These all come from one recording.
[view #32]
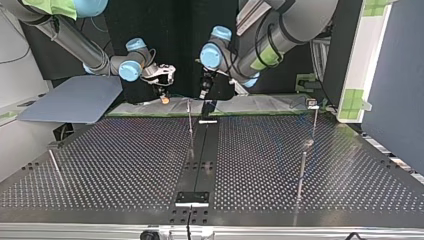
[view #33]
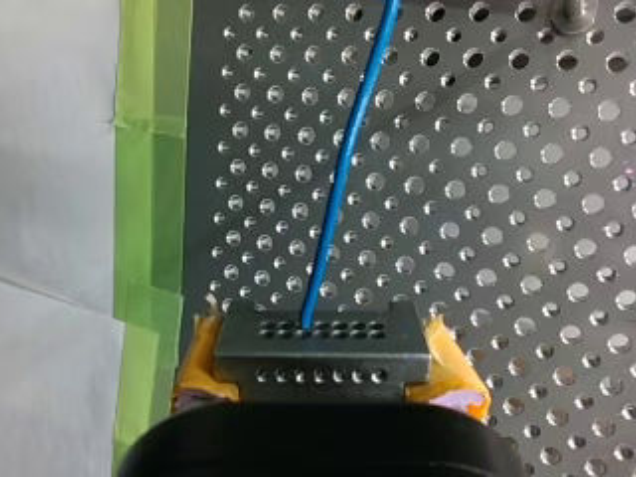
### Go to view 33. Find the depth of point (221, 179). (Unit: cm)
Around 33.7 centimeters.

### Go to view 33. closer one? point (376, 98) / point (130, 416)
Point (376, 98).

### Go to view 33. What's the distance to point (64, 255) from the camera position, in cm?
Around 38.8 centimeters.

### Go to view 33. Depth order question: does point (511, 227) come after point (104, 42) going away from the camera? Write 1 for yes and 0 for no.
0

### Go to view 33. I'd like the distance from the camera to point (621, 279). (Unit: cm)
Around 26.5 centimeters.

